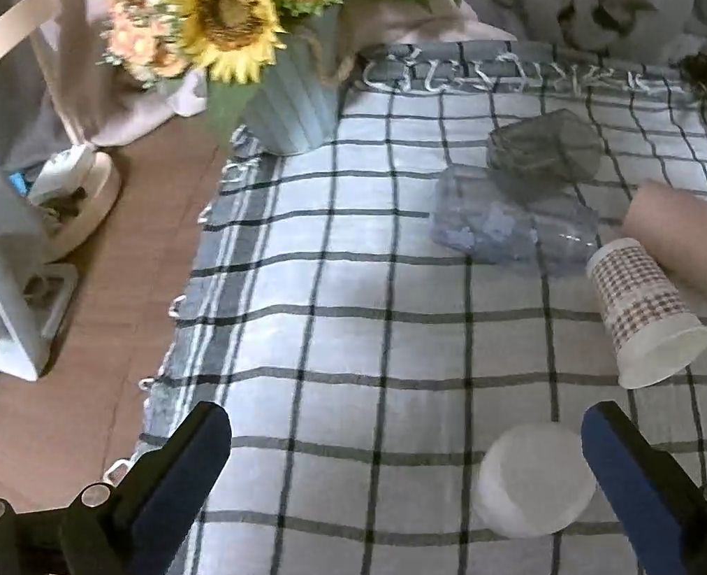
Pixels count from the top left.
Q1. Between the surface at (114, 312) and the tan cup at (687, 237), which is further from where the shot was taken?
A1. The surface at (114, 312)

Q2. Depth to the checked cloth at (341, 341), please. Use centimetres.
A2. Roughly 32.3cm

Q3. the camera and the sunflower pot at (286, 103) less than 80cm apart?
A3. Yes

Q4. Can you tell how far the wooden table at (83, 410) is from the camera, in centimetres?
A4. Roughly 33.3cm

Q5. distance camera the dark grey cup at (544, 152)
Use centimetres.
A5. Roughly 33.6cm

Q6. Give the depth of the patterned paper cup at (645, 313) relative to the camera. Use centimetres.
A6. Roughly 22.4cm

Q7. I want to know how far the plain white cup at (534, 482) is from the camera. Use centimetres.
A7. Roughly 19.0cm

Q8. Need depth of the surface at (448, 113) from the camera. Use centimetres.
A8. Roughly 46.3cm

